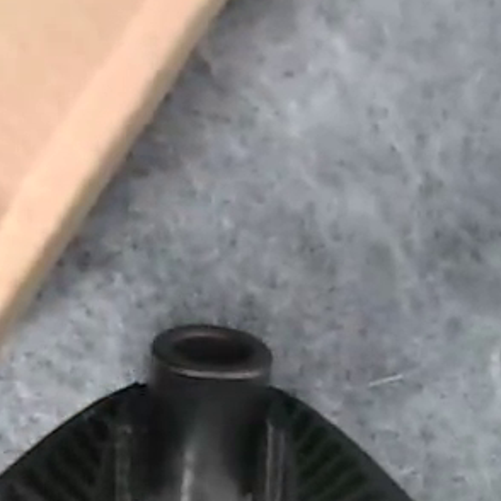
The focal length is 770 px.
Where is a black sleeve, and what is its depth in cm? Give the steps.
Location: (198, 467)
Opposite edges: (143, 447), (276, 452)
Apparent size = sqrt((276 - 143)^2 + (452 - 447)^2) = 133 px
Real size: about 2.0 cm
Distance = focal length * real size / apparent size = 770 * 2.0 / 133 = 11.6 cm
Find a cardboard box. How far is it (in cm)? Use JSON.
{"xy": [80, 167], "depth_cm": 8.4}
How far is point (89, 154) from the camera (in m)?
0.08
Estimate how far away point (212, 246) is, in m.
0.13
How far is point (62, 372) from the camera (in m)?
0.13
